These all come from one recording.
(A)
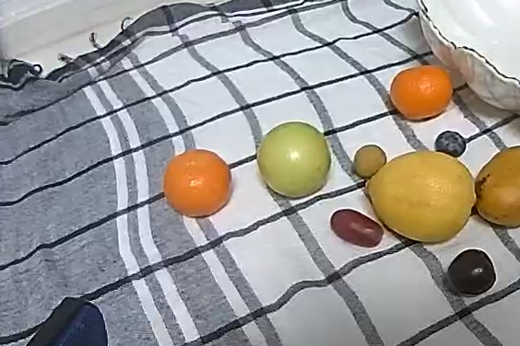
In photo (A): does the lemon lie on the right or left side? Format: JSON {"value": "right"}
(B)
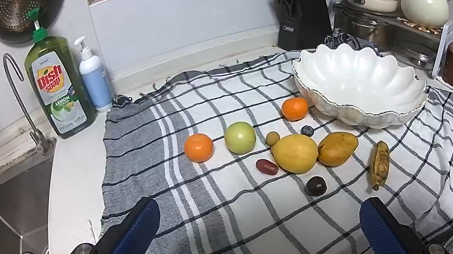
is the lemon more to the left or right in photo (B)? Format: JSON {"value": "right"}
